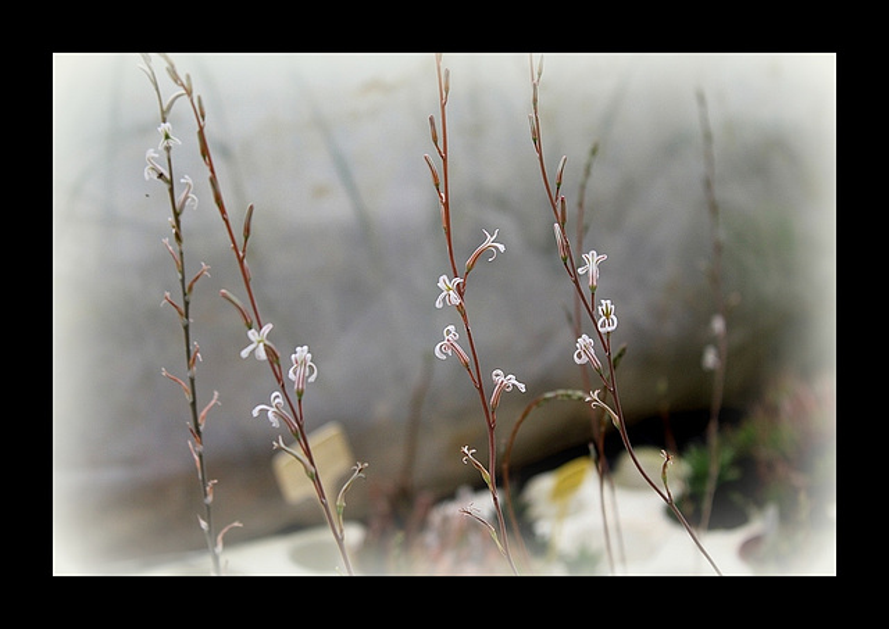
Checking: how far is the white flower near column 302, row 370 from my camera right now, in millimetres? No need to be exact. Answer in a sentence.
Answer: The camera is 266 millimetres from the white flower near column 302, row 370.
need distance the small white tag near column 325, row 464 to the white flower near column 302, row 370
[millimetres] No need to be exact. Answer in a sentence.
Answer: I get 113 millimetres.
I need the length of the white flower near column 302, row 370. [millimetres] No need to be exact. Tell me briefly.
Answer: Maybe 13 millimetres.
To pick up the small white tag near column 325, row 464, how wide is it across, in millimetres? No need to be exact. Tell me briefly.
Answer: roughly 22 millimetres
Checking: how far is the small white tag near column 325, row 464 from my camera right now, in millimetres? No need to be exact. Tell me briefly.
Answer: Around 372 millimetres.
